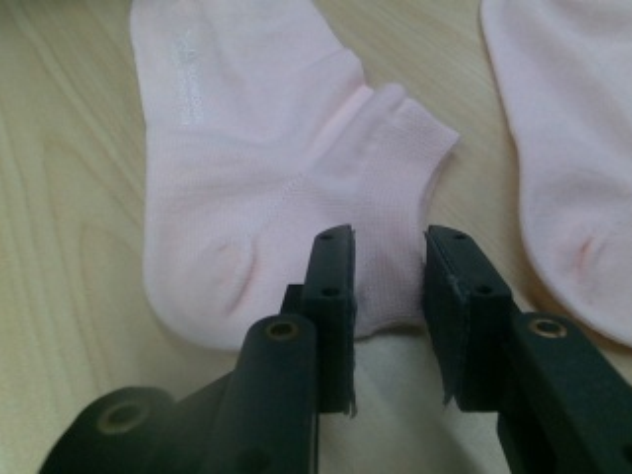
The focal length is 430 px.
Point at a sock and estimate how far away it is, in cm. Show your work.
Location: (293, 153)
Edges: (147, 176), (440, 160)
Size in pixels = √((440 - 147)² + (176 - 160)²) = 293 px
Real size ≈ 8.7 cm
Distance = focal length × real size / size in pixels = 430 × 8.7 / 293 = 12.8 cm
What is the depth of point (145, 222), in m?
0.121
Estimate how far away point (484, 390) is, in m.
0.074
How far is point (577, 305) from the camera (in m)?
0.114
